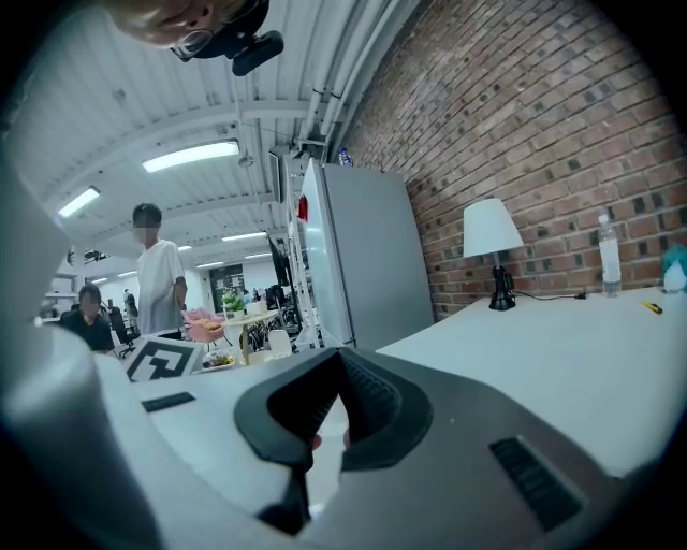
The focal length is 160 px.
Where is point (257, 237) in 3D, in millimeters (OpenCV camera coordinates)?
(-2104, -875, 3874)

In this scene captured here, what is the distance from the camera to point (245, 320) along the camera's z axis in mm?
1316

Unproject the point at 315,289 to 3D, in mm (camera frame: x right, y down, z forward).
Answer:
(-155, 112, 1031)

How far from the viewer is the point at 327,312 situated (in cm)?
78.7

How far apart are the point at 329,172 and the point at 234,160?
2270 mm

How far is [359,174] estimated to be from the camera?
0.74m

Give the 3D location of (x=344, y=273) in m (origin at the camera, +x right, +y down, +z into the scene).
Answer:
(0.020, 0.006, 0.667)

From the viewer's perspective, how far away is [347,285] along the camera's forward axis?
2.183 ft

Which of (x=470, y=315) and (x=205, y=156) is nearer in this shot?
(x=470, y=315)

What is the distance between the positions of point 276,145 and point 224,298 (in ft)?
6.47

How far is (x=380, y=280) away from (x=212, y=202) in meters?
3.59

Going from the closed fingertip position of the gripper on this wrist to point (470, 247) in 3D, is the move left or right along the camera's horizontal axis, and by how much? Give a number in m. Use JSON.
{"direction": "right", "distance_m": 0.436}

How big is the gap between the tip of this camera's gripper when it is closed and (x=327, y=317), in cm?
72.3

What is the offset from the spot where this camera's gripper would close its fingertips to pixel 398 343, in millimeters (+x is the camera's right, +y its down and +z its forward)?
(172, 144, 307)

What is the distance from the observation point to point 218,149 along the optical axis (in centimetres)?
123.9

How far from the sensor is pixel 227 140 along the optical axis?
1.20m

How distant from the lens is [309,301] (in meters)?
1.17

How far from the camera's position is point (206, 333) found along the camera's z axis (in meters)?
2.28

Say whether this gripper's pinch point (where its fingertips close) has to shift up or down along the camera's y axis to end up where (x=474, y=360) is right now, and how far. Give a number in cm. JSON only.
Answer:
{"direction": "down", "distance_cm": 12.2}

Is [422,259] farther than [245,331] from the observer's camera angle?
No

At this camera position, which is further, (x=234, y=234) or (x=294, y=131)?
(x=234, y=234)

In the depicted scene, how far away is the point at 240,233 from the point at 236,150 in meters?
2.66

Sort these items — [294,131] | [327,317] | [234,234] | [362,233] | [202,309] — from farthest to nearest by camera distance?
[234,234], [202,309], [294,131], [327,317], [362,233]

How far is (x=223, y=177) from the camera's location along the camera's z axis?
216.3 centimetres

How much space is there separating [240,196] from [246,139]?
4.751ft

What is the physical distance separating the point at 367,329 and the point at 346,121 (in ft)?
6.66

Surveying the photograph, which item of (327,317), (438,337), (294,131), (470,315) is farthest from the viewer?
(294,131)
